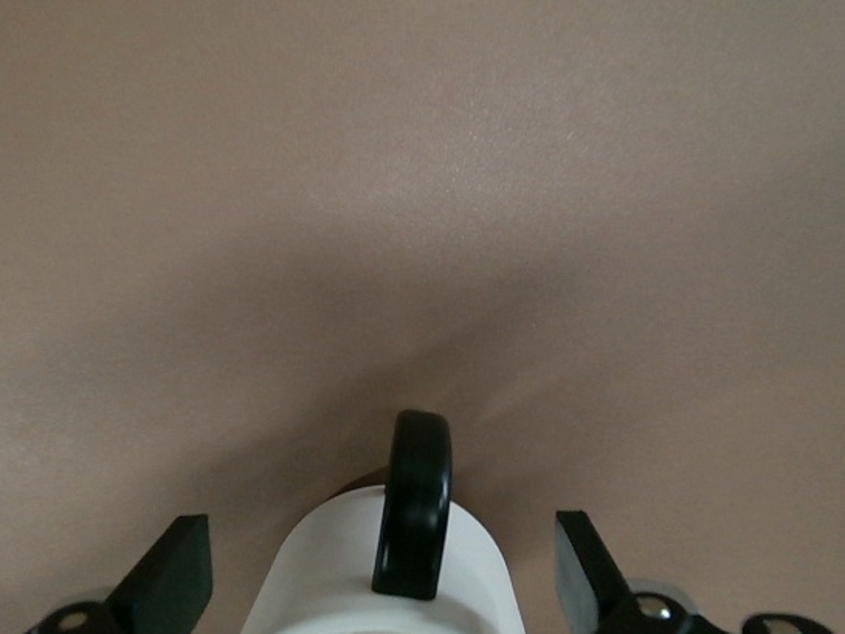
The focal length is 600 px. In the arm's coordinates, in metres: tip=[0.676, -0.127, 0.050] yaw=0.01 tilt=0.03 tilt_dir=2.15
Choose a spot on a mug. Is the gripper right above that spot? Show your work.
Mug: pixel (389, 583)
Spot straight below the gripper: (382, 524)
Gap right in the picture ~ 0.003 m
Gap up in the picture ~ -0.008 m
Picture right, in the arm's axes = (cos(yaw), sin(yaw)) = (cos(0.01), sin(0.01)) = (1.000, 0.010)
Picture up, in the arm's axes = (-sin(yaw), cos(yaw)) = (-0.010, 1.000)
Move = gap right * picture right + gap up * picture up = 0.003 * (1.000, 0.010) + (-0.008) * (-0.010, 1.000) = (0.003, -0.008) m
New position = tip + move = (0.676, -0.127) + (0.003, -0.008) = (0.679, -0.135) m
Length of the move = sqrt(0.003**2 + (-0.008)**2) = 0.009 m
Lined up (within 0.02 m)? 0.009 < 0.02, so yes
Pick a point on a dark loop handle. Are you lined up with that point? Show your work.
Dark loop handle: pixel (420, 473)
Spot straight below the gripper: (382, 524)
Gap right in the picture ~ 0.011 m
Gap up in the picture ~ 0.018 m
Picture right, in the arm's axes = (cos(yaw), sin(yaw)) = (cos(0.01), sin(0.01)) = (1.000, 0.010)
Picture up, in the arm's axes = (-sin(yaw), cos(yaw)) = (-0.010, 1.000)
Move = gap right * picture right + gap up * picture up = 0.011 * (1.000, 0.010) + 0.018 * (-0.010, 1.000) = (0.011, 0.018) m
New position = tip + move = (0.676, -0.127) + (0.011, 0.018) = (0.687, -0.109) m
Length of the move = sqrt(0.011**2 + 0.018**2) = 0.021 m
Lined up (within 0.02 m)? 0.021 >= 0.02, so no
